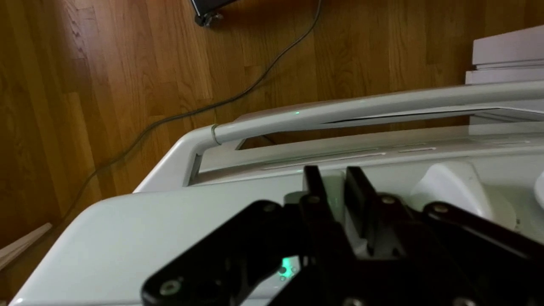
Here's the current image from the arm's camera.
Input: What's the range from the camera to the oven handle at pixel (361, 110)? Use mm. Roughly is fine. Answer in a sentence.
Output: That's 256 mm.
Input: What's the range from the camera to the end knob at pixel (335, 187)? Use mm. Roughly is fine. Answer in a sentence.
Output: That's 163 mm.
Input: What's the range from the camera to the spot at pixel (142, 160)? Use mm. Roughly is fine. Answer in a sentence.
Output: That's 1121 mm.
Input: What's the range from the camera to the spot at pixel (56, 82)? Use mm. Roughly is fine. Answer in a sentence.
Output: That's 1082 mm.
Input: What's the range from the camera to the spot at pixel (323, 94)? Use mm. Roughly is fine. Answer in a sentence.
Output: That's 1022 mm.
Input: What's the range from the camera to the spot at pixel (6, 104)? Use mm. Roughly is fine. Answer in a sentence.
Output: That's 1116 mm.
